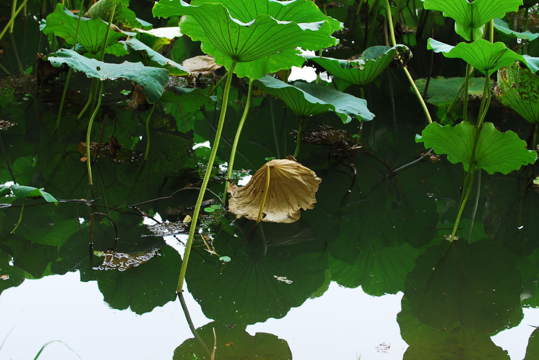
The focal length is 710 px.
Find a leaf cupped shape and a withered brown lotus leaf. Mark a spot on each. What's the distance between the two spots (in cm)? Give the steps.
Leaf cupped shape: pixel (485, 149), depth ≈ 219.9 cm
Withered brown lotus leaf: pixel (280, 192), depth ≈ 237.5 cm
Offset across the image ≈ 65.2 cm
Depth offset = 237.5 − 219.9 = 17.6 cm
Total distance = √(offset across the image² + depth offset²) = √(65.2² + 17.6²) = 67.5 cm
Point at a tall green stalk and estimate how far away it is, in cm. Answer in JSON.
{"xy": [205, 179], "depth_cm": 198.9}
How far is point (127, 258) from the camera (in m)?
2.117
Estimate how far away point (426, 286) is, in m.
2.097
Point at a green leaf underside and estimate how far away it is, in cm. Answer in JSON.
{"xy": [316, 99], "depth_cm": 247.6}
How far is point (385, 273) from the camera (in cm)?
216.7
